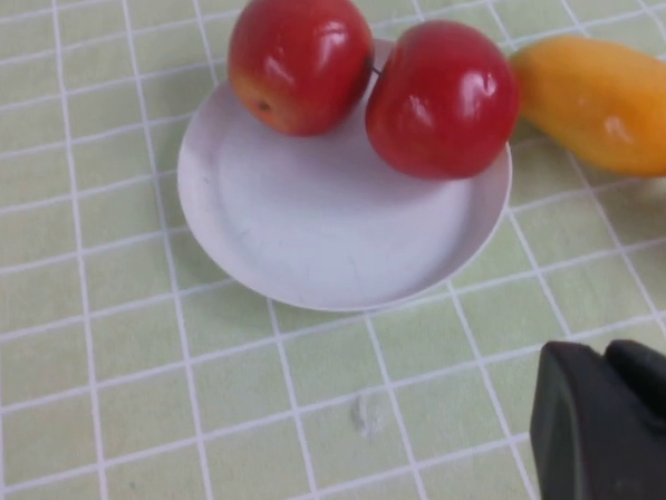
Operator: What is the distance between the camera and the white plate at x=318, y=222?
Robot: Looks like 38.1cm.
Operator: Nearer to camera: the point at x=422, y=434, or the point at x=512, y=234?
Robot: That would be the point at x=422, y=434.
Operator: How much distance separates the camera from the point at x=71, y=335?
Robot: The camera is 35.9cm from the point at x=71, y=335.
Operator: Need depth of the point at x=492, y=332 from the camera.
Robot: About 34.6cm.
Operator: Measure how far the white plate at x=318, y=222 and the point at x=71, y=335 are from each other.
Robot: About 14.5cm.
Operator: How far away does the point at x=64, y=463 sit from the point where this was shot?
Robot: The camera is 32.7cm from the point at x=64, y=463.
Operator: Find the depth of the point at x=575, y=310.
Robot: Close to 34.9cm.
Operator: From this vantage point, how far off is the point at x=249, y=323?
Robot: 35.6cm, roughly.
